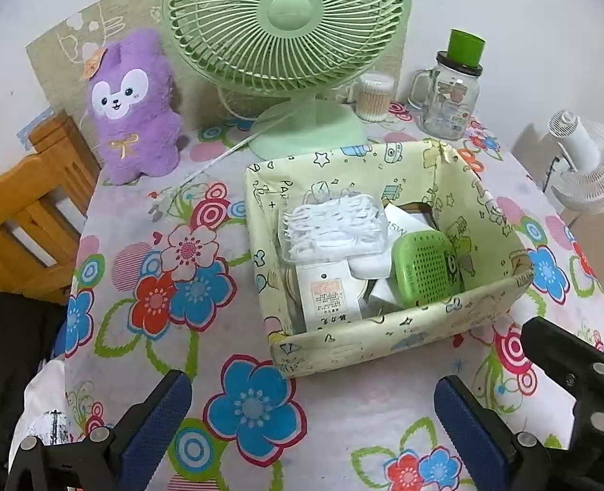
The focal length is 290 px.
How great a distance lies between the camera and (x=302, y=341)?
148mm

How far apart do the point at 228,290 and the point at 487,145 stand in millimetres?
485

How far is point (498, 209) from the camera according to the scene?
0.656 feet

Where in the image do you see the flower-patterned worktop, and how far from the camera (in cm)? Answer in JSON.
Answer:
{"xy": [289, 471], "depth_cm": 17.9}

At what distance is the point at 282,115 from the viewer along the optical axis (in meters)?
0.393

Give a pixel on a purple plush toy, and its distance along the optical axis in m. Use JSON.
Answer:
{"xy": [132, 109], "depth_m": 0.307}

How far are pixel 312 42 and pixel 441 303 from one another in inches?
9.06

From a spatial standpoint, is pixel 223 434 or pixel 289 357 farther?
pixel 223 434

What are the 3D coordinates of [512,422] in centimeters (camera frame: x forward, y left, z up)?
(18.2, -20.0, -15.7)

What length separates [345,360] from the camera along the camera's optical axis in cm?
19.4

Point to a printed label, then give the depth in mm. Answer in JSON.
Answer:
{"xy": [327, 295], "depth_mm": 227}

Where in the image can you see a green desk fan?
[289,18]

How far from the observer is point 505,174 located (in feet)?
1.251

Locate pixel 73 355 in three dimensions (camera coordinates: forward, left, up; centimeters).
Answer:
(23.5, 25.9, -11.0)

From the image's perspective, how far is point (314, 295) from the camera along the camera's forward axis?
227mm

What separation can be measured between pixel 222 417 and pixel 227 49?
1.036 ft

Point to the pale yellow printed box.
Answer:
(396, 342)

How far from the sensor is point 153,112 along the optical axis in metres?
0.328

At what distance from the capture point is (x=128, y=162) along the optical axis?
0.351m

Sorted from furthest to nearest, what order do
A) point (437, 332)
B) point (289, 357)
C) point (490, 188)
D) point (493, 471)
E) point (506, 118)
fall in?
point (506, 118), point (490, 188), point (437, 332), point (289, 357), point (493, 471)

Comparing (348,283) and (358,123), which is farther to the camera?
(358,123)

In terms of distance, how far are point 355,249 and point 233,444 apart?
0.620 ft
